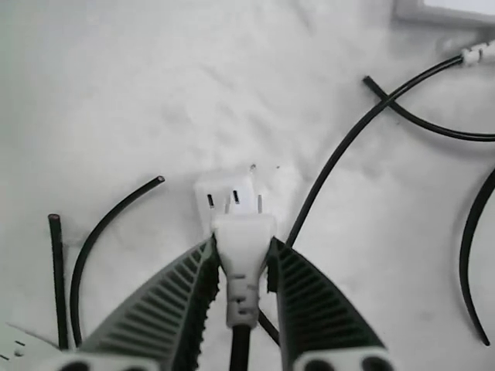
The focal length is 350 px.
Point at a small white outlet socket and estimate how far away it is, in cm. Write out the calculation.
Location: (220, 191)
Edges: (198, 206), (256, 193)
Span in the image = sqrt((256 - 198)^2 + (206 - 193)^2) = 59 px
True span ≈ 3.4 cm
Depth = focal length * true span / span in the image = 350 * 3.4 / 59 = 20.2 cm
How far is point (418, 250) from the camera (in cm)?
20.0
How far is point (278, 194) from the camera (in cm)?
19.3
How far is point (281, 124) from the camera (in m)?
0.182
